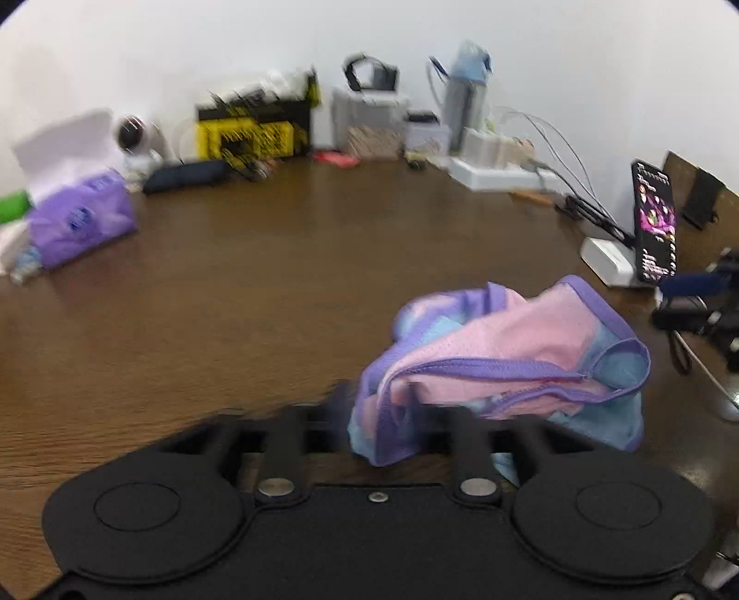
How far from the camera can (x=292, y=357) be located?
0.220 metres

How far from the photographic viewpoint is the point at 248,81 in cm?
44.4

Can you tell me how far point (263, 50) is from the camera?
0.445 m

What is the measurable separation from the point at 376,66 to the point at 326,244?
1.218ft

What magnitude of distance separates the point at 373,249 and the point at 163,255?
0.702 feet

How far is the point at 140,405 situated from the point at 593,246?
0.464 metres

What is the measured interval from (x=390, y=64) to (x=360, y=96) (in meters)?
0.146

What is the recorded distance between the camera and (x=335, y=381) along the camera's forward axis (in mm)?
209

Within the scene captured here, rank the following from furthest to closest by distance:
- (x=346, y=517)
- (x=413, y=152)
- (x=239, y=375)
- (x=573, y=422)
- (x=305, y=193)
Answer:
(x=413, y=152) > (x=305, y=193) > (x=239, y=375) > (x=573, y=422) > (x=346, y=517)

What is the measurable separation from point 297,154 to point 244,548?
58.0cm

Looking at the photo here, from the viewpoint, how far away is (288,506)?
54 mm

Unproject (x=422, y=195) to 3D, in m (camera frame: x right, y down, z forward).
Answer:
(0.061, -0.147, 0.458)

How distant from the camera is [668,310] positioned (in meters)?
0.190

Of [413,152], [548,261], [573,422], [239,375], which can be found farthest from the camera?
[413,152]

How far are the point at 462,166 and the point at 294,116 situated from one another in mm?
278

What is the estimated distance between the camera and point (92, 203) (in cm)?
26.6

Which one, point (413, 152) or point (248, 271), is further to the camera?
point (413, 152)

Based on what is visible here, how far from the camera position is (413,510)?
5.5cm

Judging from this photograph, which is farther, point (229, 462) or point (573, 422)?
point (573, 422)

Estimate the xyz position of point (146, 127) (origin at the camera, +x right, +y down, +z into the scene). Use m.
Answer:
(-0.361, -0.273, 0.397)

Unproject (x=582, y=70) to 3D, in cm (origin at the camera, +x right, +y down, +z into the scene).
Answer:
(54.1, -61.3, 63.7)

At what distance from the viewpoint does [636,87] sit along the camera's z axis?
701 mm

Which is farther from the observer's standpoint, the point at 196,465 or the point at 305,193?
the point at 305,193
